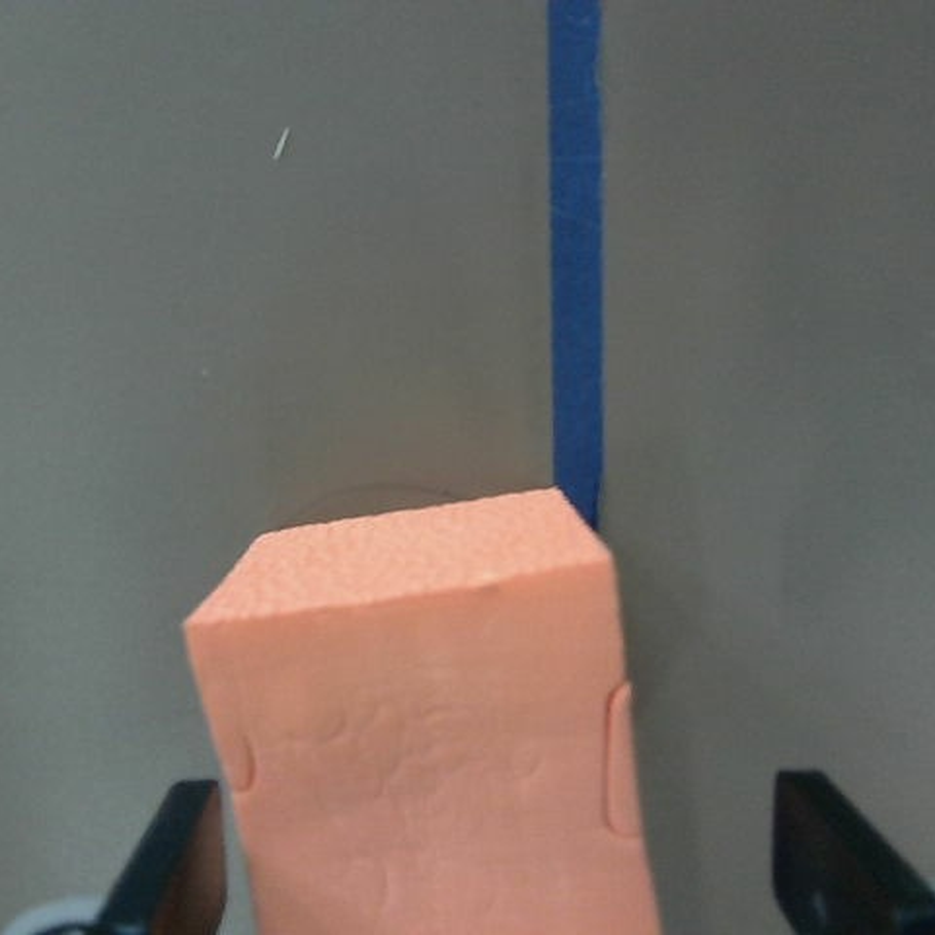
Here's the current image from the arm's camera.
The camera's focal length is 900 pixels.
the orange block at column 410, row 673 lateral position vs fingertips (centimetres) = left: 1.4
